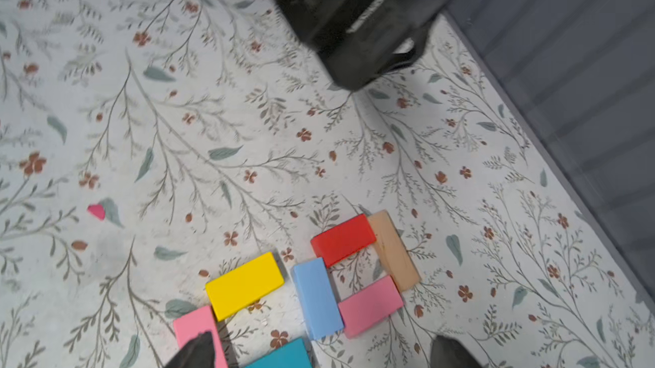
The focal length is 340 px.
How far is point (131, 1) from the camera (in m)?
0.40
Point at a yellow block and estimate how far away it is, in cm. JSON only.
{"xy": [243, 285], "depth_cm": 28.7}
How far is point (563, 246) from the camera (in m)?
0.43
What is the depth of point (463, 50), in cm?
55.0
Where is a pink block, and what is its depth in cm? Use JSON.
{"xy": [366, 309], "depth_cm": 30.8}
